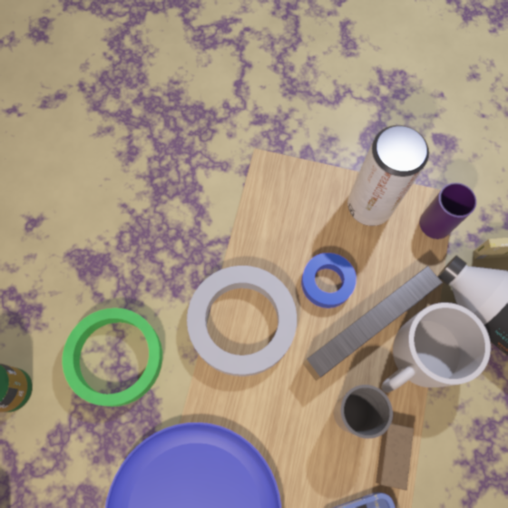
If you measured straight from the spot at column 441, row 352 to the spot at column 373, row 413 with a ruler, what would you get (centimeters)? 10.1
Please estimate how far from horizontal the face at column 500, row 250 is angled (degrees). 89
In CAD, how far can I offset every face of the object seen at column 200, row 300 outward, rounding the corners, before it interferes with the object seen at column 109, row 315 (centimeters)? 3.2
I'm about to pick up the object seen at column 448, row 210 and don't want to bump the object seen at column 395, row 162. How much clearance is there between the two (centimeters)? 3.1
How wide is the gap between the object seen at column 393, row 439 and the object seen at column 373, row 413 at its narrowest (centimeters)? 1.3
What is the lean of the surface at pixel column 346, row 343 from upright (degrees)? 90
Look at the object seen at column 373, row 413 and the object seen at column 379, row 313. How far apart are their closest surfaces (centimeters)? 2.6
